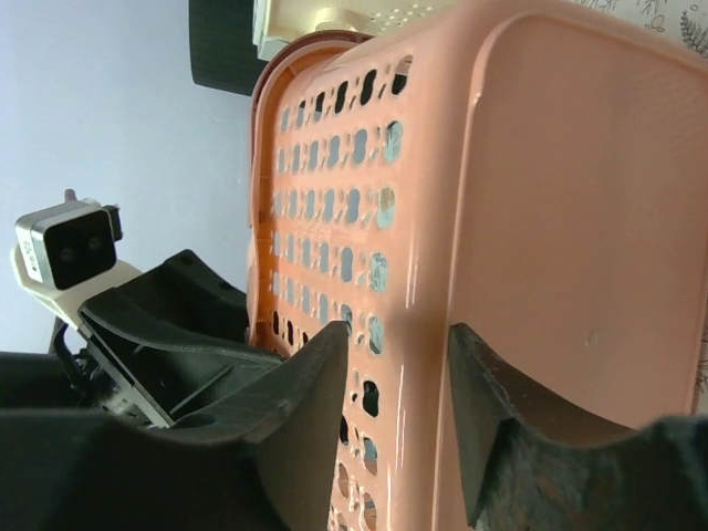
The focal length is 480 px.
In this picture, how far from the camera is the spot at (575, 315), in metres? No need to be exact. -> 0.17
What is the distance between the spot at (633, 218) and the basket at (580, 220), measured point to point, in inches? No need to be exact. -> 1
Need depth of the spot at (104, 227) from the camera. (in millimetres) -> 308
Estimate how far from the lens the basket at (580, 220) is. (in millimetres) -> 163
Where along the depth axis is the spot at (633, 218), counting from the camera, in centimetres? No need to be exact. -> 17
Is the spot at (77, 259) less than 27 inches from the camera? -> yes
